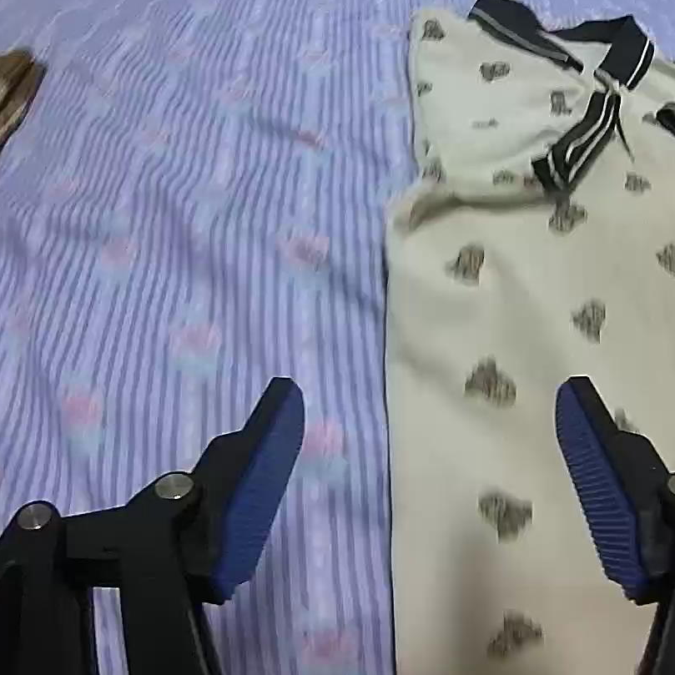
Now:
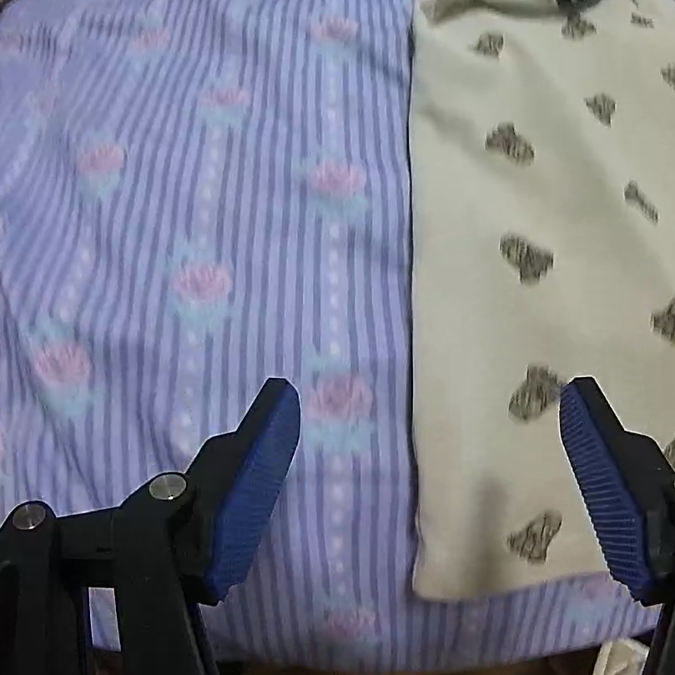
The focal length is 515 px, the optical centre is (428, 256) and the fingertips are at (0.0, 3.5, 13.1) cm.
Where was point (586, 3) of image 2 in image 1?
[575, 180]
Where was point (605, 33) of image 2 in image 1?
[596, 217]
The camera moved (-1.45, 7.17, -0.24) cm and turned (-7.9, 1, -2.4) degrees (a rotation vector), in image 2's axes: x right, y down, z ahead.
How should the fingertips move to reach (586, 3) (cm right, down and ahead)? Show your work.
In image 1: (575, 180)
Lens distortion: too large to triangulate
Depth by eye ~ 26.7 cm
Right of the camera ~ 9.3 cm
Down from the camera ~ -14.9 cm
From the fingertips = (right, down, depth) - fingertips = (9.3, -14.9, 26.7) - (0.0, 3.5, 13.1) = (9.3, -18.4, 13.6) cm
Between the fingers? no
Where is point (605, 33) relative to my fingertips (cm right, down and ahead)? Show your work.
In image 1: (596, 217)
Lens distortion: too large to triangulate
Depth by eye ~ 25.5 cm
Right of the camera ~ 9.8 cm
Down from the camera ~ -12.4 cm
From the fingertips = (right, down, depth) - fingertips = (9.8, -12.4, 25.5) - (0.0, 3.5, 13.1) = (9.8, -15.9, 12.4) cm
Between the fingers? no
